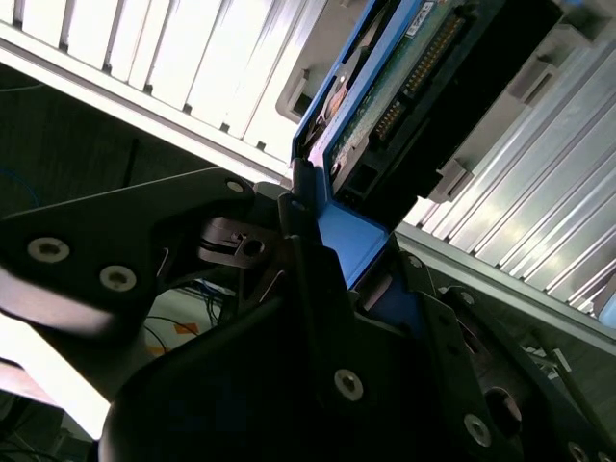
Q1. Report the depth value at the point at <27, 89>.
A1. The depth is 46.2 inches.

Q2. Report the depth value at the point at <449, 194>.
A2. The depth is 15.2 inches.

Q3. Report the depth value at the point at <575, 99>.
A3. The depth is 14.2 inches.

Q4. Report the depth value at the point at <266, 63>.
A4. The depth is 13.8 inches.

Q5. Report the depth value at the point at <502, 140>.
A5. The depth is 15.1 inches.

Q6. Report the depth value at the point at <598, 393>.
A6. The depth is 74.4 inches.

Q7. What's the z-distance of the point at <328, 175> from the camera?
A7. 5.6 inches, roughly.

